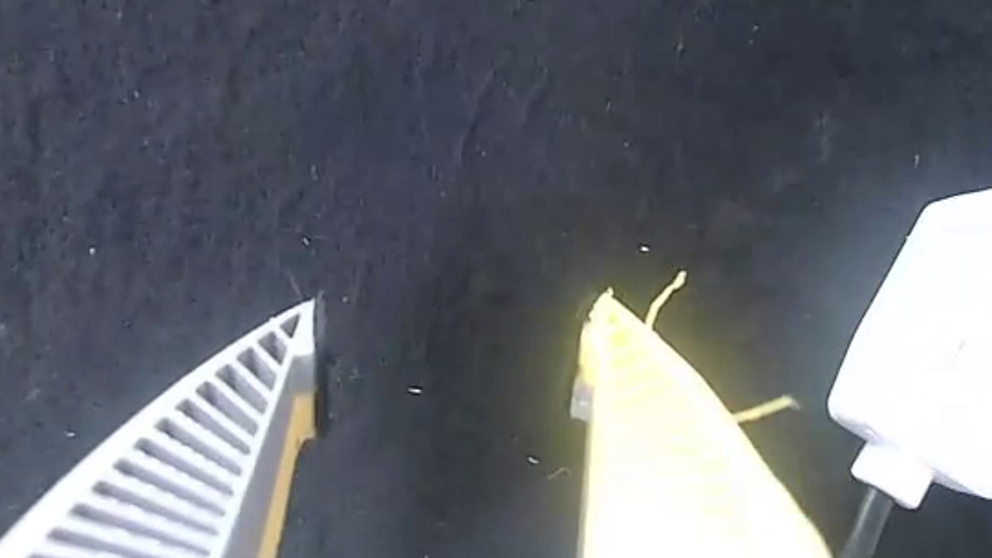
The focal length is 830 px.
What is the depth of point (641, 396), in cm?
10.5
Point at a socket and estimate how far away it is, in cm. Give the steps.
Location: (943, 333)
Edge pixels: (921, 213), (921, 502)
Apparent size = 502 − 213 = 289 px
Physical size ≈ 5.2 cm
Distance from the camera = focal length × physical size / apparent size = 830 × 5.2 / 289 = 14.9 cm
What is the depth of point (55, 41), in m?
0.168
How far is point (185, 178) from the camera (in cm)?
16.3
